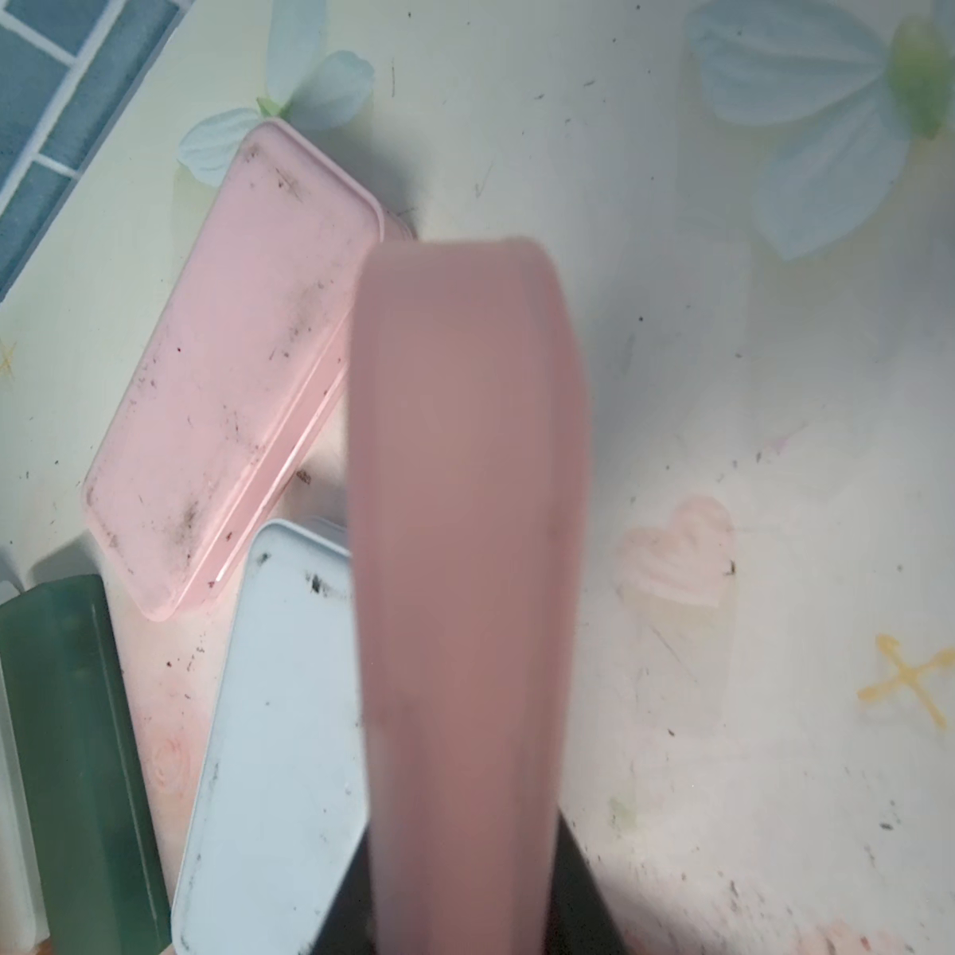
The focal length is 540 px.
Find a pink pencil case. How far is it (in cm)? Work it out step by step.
Pixel: (231, 395)
Opposite edges: (135, 601), (337, 167)
Span in pixels = sqrt((337 - 135)^2 + (601 - 167)^2) = 479 px
Physical span: about 20.0 cm
Depth = focal length * physical span / span in pixels = 540 * 20.0 / 479 = 22.5 cm
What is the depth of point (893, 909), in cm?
15.1
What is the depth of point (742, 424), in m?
0.17
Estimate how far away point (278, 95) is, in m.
0.25
